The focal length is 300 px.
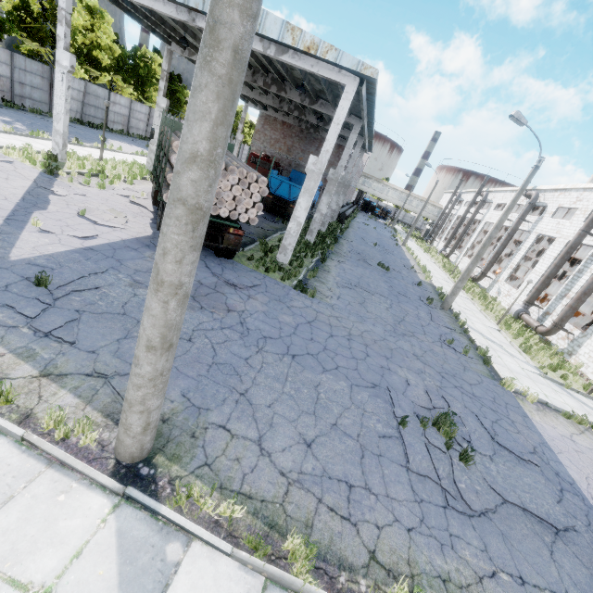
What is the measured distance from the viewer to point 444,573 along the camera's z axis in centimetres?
435

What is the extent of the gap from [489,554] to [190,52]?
25.9 m

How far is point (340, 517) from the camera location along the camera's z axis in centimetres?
450

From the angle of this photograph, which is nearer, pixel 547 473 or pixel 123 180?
pixel 547 473

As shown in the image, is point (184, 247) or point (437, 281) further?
point (437, 281)

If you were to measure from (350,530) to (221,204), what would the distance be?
30.4ft

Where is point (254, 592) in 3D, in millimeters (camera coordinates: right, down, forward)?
(-474, 3329, 3334)

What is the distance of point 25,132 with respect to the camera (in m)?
18.0

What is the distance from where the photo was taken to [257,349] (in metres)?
7.43

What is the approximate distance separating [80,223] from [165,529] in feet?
32.7

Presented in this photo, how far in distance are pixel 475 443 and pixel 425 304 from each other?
11.1m

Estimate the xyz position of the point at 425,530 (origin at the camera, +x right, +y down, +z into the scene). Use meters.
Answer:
(2.11, 3.81, 4.83)

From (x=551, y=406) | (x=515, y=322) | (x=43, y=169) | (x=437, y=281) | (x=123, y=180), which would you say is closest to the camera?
(x=551, y=406)

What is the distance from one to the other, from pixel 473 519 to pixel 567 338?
20129 millimetres

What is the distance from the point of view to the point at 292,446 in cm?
530

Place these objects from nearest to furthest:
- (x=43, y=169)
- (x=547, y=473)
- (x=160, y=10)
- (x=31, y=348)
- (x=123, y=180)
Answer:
(x=31, y=348)
(x=547, y=473)
(x=160, y=10)
(x=43, y=169)
(x=123, y=180)

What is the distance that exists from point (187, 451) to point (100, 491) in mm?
1141

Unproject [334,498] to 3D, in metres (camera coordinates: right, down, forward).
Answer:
(0.61, 3.22, 4.74)

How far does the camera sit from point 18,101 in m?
23.9

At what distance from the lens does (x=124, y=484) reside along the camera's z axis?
383 cm

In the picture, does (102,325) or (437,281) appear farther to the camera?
(437,281)

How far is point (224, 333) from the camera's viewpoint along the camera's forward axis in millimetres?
7535

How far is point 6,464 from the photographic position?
3551mm
